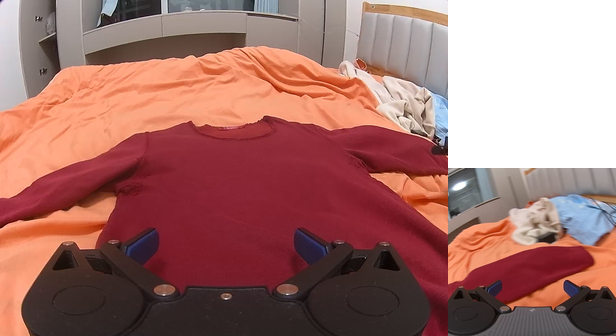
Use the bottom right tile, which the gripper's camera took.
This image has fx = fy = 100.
Input: distance camera the cream garment seen at column 535, row 221
Report lengths in centimetres. Answer in a sentence.
Output: The photo places the cream garment seen at column 535, row 221 at a depth of 41.4 cm.
Input: Find the distance between pixel column 529, row 241 and the camera. Report lengths in centimetres. Answer in a sentence.
Output: Along the camera's viewing axis, pixel column 529, row 241 is 35.4 cm out.
Input: How far does pixel column 465, row 219 lie from the point of view of this shot? Report lengths in centimetres. Answer in a sentence.
Output: The photo places pixel column 465, row 219 at a depth of 123.3 cm.
Input: In three-dimensional space, how far apart are the cream garment seen at column 535, row 221 and pixel column 458, row 274? Report lengths in centimetres. Answer in a sentence.
Output: The segment joining the cream garment seen at column 535, row 221 and pixel column 458, row 274 has a length of 42.3 cm.
Input: Compared with pixel column 521, row 197, is pixel column 512, row 260 closer to the camera? (yes/no)
Output: Yes
Input: How far away from the viewer does pixel column 515, row 264 sit? Report lengths in centimetres. Tell me briefly.
Output: Pixel column 515, row 264 sits 21.7 cm from the camera.
Input: Report the depth value at pixel column 491, row 216. Report lengths in centimetres. Answer in a sentence.
Output: Pixel column 491, row 216 appears at a camera distance of 145.0 cm.
